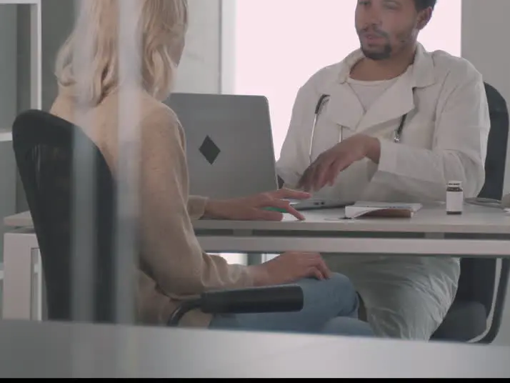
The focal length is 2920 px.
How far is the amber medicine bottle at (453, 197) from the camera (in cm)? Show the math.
Edges: (454, 180), (454, 214)
Actual span ≈ 7.3 cm
Apparent span = 214 - 180 = 34 px
Depth = focal length × actual span / apparent span = 2920 × 7.3 / 34 = 626.9 cm
